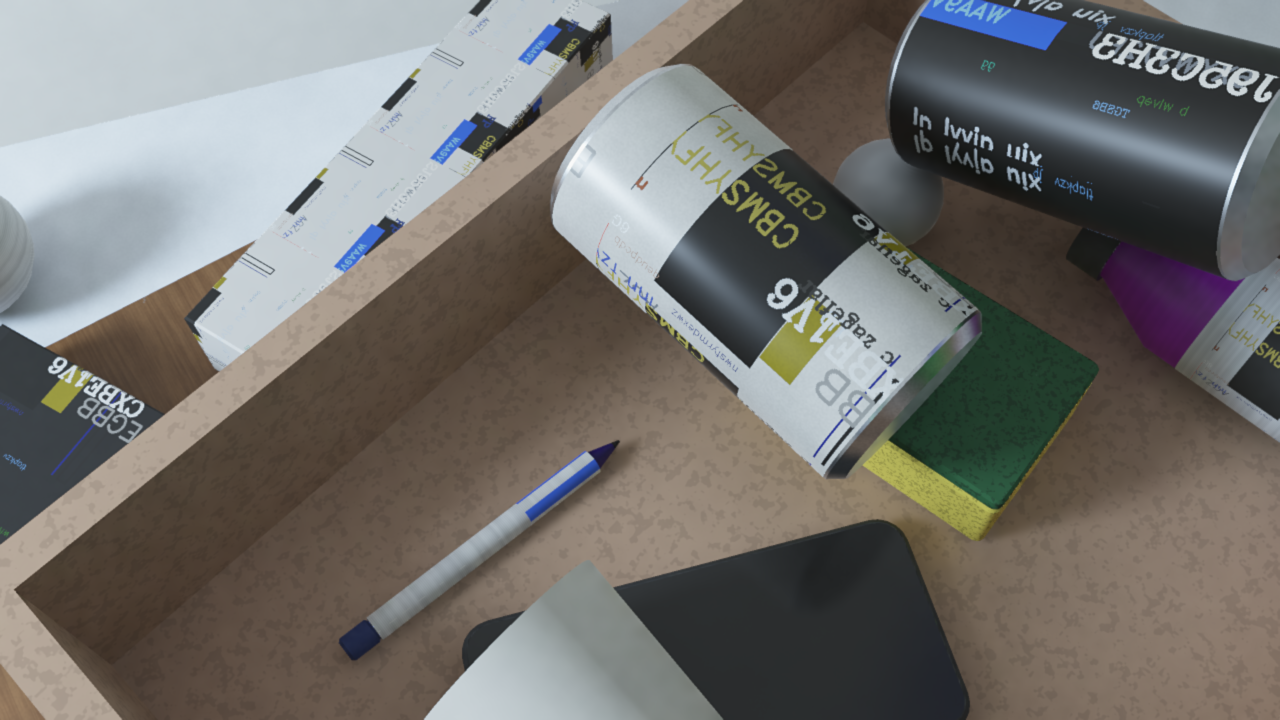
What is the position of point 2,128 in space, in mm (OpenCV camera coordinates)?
(-410, -149, 845)

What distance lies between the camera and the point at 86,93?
2.761 feet

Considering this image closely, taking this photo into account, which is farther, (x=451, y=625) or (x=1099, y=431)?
(x=1099, y=431)

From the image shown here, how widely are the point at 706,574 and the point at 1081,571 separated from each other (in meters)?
0.122

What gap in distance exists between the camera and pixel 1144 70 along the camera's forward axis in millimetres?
374

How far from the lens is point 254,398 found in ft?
1.251

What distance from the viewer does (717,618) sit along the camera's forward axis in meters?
0.412

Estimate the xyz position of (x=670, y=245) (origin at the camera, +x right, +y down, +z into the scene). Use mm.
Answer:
(9, -32, 372)

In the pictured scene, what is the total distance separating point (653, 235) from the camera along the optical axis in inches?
14.72

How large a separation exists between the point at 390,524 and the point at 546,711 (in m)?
0.124

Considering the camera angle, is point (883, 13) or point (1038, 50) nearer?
point (1038, 50)

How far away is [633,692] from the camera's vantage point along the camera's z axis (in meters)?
0.341

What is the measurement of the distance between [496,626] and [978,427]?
0.164 metres

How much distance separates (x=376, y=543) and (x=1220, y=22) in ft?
1.316

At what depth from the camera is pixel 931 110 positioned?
1.367 ft

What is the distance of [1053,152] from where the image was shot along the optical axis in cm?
39.1

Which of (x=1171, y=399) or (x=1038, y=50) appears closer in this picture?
(x=1038, y=50)
